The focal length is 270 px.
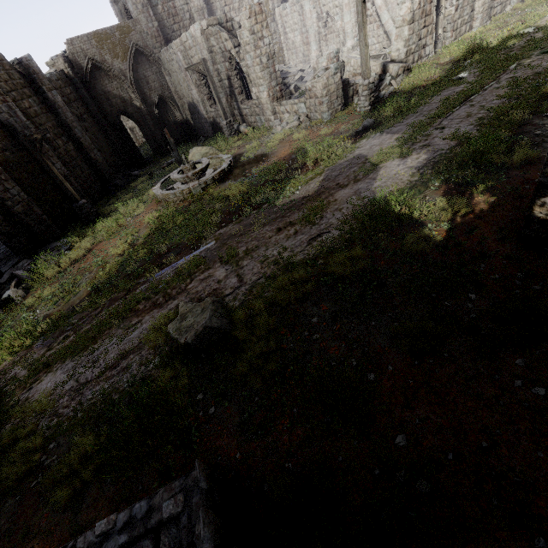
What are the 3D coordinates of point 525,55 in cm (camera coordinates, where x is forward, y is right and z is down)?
(1184, 1086, -946)

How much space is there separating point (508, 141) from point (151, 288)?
35.3 ft

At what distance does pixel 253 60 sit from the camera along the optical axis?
15.7 metres

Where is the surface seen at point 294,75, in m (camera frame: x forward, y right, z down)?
(24.55, 1.88, -17.76)

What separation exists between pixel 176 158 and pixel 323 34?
71.2ft

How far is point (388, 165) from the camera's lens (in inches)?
335

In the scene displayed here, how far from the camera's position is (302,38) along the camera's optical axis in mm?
29000

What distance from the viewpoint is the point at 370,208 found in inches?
264

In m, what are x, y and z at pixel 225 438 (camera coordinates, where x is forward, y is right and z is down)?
(4.21, -0.74, 2.53)

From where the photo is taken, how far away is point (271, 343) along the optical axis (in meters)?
4.93

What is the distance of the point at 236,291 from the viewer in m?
6.51

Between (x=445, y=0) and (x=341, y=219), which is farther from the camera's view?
(x=445, y=0)

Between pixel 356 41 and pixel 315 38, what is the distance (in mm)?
5095

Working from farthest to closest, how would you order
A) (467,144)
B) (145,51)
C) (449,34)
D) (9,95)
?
(145,51)
(449,34)
(9,95)
(467,144)

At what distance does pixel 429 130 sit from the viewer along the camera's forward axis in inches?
372

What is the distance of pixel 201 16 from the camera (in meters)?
25.5

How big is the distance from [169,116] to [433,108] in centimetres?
2541

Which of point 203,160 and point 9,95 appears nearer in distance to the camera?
point 203,160

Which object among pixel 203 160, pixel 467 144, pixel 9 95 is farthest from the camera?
pixel 9 95

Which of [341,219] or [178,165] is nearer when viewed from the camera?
[341,219]

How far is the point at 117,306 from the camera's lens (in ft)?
25.4

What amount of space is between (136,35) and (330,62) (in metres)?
17.6

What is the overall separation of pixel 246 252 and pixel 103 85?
25793 millimetres
